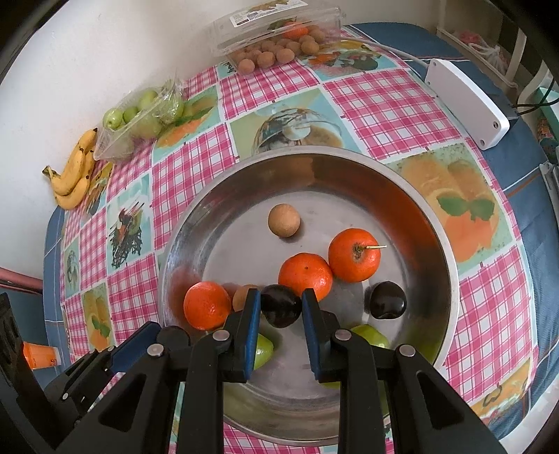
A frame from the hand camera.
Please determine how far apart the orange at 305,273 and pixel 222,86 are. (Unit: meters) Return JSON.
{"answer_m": 0.309}

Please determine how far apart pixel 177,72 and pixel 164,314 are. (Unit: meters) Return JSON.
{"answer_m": 0.412}

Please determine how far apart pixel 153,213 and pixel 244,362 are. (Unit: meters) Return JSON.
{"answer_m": 0.234}

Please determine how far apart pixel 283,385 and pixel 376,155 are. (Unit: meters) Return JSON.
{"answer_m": 0.220}

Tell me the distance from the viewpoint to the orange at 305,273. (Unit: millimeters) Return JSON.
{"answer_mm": 138}

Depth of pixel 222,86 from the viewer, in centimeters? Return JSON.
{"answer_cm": 26.4}

